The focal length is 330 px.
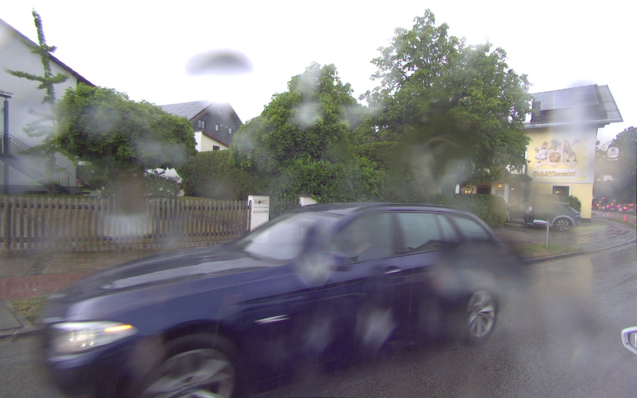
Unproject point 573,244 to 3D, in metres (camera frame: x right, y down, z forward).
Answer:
(8.85, 1.46, 11.44)

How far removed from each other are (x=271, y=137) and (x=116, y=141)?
4895mm

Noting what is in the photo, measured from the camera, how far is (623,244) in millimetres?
12166

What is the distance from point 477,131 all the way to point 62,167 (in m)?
18.2

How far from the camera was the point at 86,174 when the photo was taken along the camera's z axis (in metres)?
30.2

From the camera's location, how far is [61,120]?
9.92m

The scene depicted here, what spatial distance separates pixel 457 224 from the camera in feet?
13.0

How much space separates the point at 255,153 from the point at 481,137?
9.09 metres

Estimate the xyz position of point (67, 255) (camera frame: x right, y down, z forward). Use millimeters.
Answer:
(-5074, 1033, 6539)

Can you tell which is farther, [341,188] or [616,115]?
[616,115]

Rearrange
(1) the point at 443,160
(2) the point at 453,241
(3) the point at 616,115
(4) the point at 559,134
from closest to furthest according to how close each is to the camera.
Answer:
1. (2) the point at 453,241
2. (1) the point at 443,160
3. (3) the point at 616,115
4. (4) the point at 559,134

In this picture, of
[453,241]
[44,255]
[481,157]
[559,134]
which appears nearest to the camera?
[453,241]

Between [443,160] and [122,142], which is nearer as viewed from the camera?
[122,142]

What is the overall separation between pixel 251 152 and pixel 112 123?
4252mm

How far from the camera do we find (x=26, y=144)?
17051mm

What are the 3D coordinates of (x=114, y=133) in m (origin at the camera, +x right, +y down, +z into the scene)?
(-6.25, -1.97, 9.90)

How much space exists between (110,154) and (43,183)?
33.5 feet

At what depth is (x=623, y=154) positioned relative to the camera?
67.4 m

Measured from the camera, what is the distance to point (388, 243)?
367 cm

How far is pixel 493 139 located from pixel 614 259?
6.02m

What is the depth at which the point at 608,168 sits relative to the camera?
232 ft

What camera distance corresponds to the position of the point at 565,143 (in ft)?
77.6

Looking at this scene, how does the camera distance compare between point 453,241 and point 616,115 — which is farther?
point 616,115
